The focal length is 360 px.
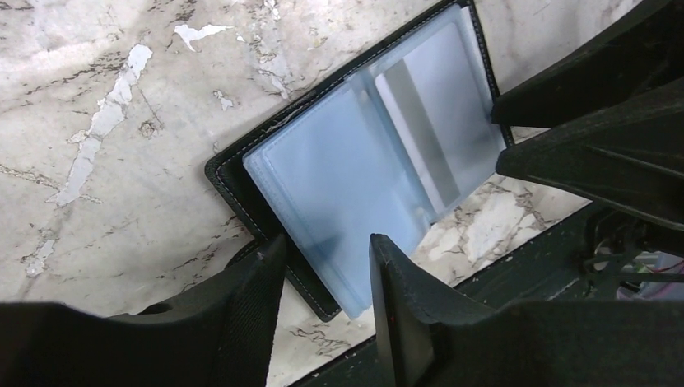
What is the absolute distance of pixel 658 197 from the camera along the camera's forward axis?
153 mm

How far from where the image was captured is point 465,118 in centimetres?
19.3

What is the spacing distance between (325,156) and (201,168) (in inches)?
2.03

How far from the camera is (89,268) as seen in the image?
134mm

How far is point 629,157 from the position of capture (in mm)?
143

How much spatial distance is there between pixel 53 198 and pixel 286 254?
3.44 inches

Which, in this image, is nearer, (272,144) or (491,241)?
(272,144)

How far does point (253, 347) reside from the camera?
0.292ft

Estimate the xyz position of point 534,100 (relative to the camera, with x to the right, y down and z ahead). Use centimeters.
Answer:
(10.3, -5.0, 18.8)

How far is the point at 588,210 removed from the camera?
30.0 centimetres

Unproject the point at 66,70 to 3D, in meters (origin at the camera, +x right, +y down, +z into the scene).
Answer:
(-0.091, -0.041, 0.118)

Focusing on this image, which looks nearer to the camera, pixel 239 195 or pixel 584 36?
pixel 239 195

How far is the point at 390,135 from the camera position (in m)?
0.17

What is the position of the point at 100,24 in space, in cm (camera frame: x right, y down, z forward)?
(-8.1, -5.7, 12.0)

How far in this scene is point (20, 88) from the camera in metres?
0.11

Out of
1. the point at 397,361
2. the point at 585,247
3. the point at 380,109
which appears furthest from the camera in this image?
the point at 585,247

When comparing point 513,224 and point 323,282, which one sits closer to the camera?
point 323,282

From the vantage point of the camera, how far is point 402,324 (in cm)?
7.0

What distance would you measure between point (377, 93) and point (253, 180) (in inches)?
2.71

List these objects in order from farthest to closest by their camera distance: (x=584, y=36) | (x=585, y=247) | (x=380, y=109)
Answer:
(x=585, y=247)
(x=584, y=36)
(x=380, y=109)

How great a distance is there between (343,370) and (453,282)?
0.09m

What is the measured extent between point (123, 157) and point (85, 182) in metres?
0.01

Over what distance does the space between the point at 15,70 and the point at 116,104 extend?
28 mm
